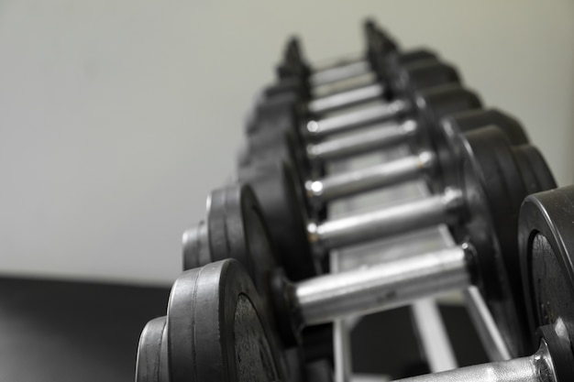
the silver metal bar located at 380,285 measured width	35 mm
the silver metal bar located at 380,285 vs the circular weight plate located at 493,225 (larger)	the circular weight plate
